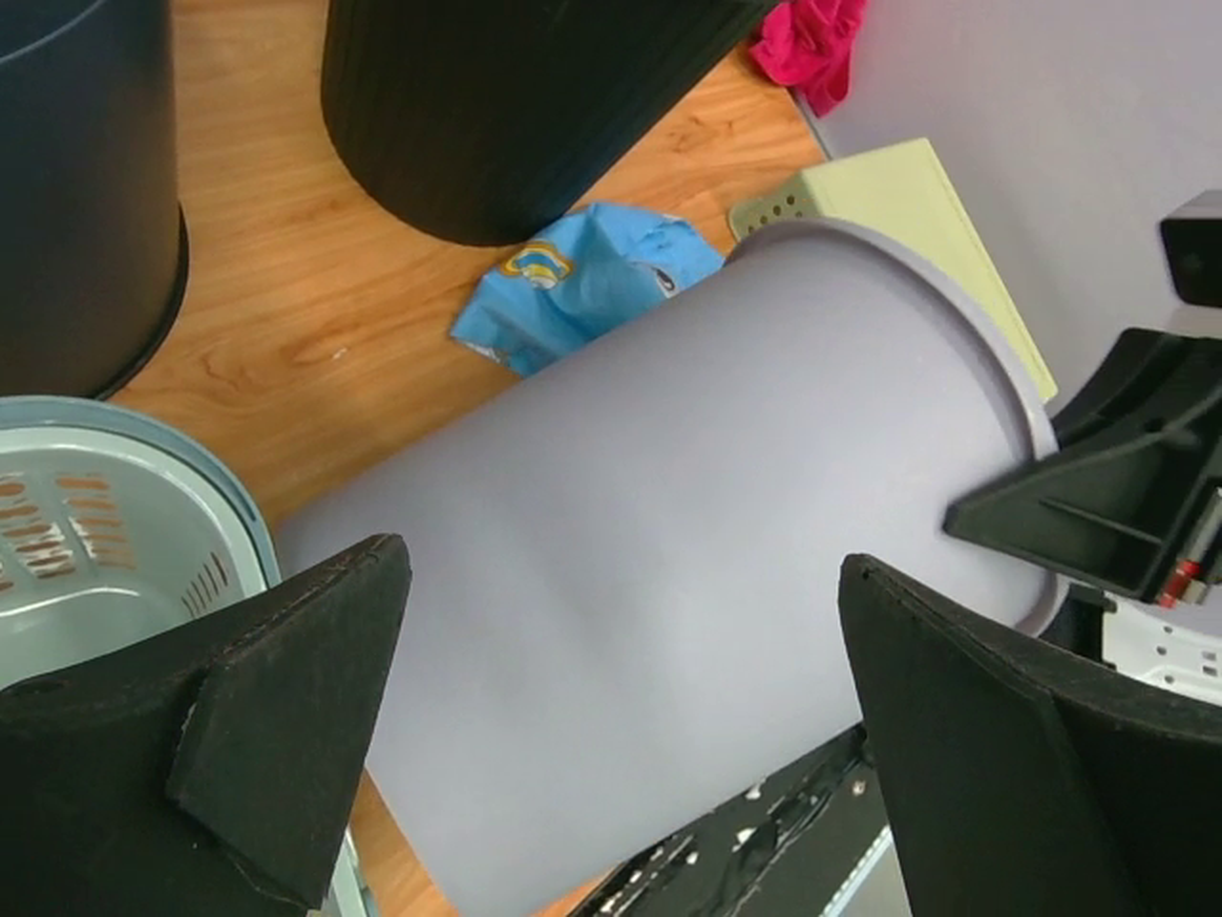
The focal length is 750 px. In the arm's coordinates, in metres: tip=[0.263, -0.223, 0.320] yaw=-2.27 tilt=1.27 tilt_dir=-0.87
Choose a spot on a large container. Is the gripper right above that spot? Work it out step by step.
Large container: pixel (669, 554)
Where the gripper would land: (452, 625)
Error right in the picture ~ 0.060 m
Error up in the picture ~ 0.025 m
Picture right, in the arm's axes = (cos(yaw), sin(yaw)) = (cos(-2.27), sin(-2.27)) = (-0.644, -0.765)
Picture up, in the arm's axes = (-sin(yaw), cos(yaw)) = (0.765, -0.644)
Move = error right * picture right + error up * picture up = 0.060 * (-0.644, -0.765) + 0.025 * (0.765, -0.644) = (-0.020, -0.062) m
Target = tip + move = (0.263, -0.223) + (-0.020, -0.062) = (0.243, -0.285) m
Distance to move = sqrt((-0.020)**2 + (-0.062)**2) = 0.065 m
Lined up (within 0.02 m)? 0.065 >= 0.02, so no
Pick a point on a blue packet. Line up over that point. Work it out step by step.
Blue packet: pixel (583, 277)
Where the gripper would land: (452, 625)
Error right in the picture ~ 0.103 m
Error up in the picture ~ 0.252 m
Picture right, in the arm's axes = (cos(yaw), sin(yaw)) = (cos(-2.27), sin(-2.27)) = (-0.644, -0.765)
Picture up, in the arm's axes = (-sin(yaw), cos(yaw)) = (0.765, -0.644)
Move = error right * picture right + error up * picture up = 0.103 * (-0.644, -0.765) + 0.252 * (0.765, -0.644) = (0.126, -0.241) m
Target = tip + move = (0.263, -0.223) + (0.126, -0.241) = (0.389, -0.464) m
Distance to move = sqrt(0.126**2 + (-0.241)**2) = 0.272 m
Lined up before moving (within 0.02 m)? 0.272 >= 0.02, so no
